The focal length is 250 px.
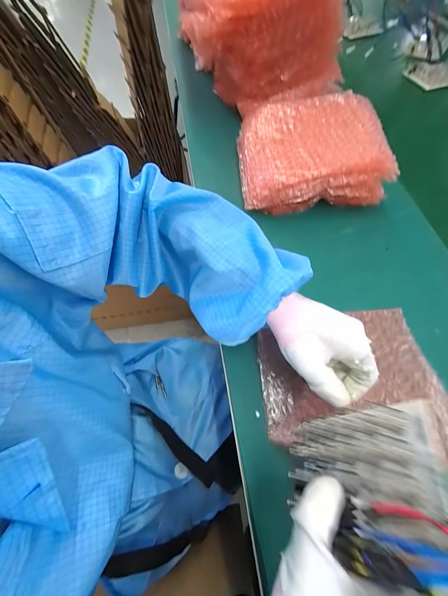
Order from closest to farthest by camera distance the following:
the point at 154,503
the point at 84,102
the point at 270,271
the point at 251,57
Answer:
1. the point at 270,271
2. the point at 154,503
3. the point at 251,57
4. the point at 84,102

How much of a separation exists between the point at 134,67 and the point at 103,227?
70.7cm

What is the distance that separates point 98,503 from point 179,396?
0.692ft

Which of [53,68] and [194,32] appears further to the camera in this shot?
[53,68]

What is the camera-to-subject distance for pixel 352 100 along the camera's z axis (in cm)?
39.9

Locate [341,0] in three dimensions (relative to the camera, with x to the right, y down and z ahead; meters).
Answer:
(0.187, -0.475, 0.399)

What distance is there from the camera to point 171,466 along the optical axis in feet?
1.189

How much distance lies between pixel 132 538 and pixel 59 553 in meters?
0.184

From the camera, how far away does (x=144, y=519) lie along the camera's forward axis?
1.066ft

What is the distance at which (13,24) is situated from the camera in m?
0.586

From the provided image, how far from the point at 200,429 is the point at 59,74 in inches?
36.21

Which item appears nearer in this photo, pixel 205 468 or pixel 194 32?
pixel 205 468

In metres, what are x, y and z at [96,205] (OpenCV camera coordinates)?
(-0.108, -0.079, 0.213)

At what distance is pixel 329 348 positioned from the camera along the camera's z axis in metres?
0.210

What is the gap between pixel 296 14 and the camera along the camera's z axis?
390 millimetres

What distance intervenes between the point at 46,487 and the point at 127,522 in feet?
0.722

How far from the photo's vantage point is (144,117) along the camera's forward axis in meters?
0.788

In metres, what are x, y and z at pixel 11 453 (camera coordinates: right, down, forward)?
(-0.125, 0.092, 0.147)

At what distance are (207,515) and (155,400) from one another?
21.2 cm

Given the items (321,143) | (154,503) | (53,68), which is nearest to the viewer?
(154,503)

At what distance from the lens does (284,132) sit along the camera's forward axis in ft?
1.290

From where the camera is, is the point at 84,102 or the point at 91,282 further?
the point at 84,102

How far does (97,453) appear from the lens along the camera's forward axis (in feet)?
0.715
